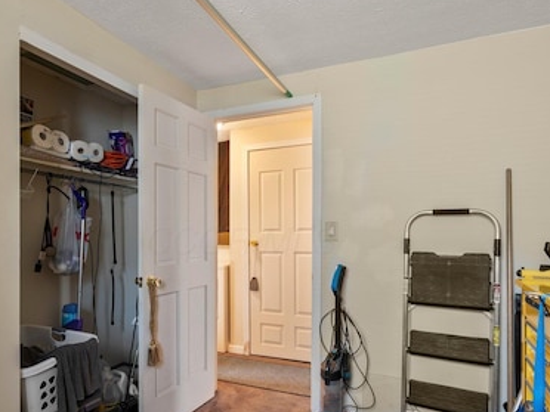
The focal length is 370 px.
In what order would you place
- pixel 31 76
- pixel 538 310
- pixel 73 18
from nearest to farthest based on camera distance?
pixel 538 310 < pixel 73 18 < pixel 31 76

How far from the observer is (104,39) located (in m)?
2.09

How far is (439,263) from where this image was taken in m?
2.25

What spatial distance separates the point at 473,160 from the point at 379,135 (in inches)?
21.6

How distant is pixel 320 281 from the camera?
2.53m

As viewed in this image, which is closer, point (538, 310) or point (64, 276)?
point (538, 310)

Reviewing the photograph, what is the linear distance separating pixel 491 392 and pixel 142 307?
199cm

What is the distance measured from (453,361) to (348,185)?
1.22 m

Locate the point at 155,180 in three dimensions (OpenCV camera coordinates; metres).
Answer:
(-0.71, -0.14, 2.18)

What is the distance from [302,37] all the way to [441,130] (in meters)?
0.97

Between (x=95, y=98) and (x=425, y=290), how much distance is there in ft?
8.58

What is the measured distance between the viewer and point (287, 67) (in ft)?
8.55

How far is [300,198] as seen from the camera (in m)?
3.72

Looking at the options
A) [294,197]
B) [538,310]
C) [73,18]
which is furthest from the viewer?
[294,197]

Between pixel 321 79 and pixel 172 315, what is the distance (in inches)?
72.7

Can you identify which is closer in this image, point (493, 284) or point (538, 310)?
point (538, 310)

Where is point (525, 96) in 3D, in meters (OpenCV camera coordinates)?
(1.33, -0.57, 2.23)

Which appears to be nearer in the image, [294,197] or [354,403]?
[354,403]

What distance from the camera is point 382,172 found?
245 centimetres

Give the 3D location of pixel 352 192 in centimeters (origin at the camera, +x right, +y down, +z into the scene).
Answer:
(49, -7, 251)

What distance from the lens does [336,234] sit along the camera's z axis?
8.29 feet

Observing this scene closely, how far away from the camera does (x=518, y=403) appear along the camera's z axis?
5.62 ft

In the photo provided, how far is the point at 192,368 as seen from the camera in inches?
96.7
